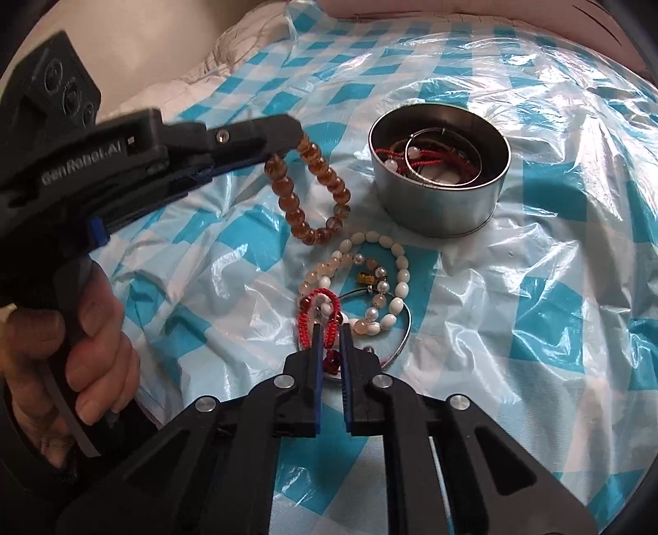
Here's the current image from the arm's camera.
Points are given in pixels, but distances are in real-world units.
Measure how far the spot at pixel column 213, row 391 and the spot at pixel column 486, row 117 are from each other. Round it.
around 31 cm

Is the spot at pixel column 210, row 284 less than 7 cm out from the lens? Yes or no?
no

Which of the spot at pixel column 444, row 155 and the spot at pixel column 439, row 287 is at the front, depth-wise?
the spot at pixel column 439, row 287

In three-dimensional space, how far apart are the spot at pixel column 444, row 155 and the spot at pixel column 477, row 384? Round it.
around 16 cm

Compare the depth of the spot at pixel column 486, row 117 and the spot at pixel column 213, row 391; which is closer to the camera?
the spot at pixel column 213, row 391

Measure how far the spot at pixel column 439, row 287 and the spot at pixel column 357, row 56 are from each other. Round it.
around 47 cm

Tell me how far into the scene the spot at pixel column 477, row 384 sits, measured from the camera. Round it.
around 10 cm

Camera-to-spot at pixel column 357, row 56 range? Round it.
around 36 cm

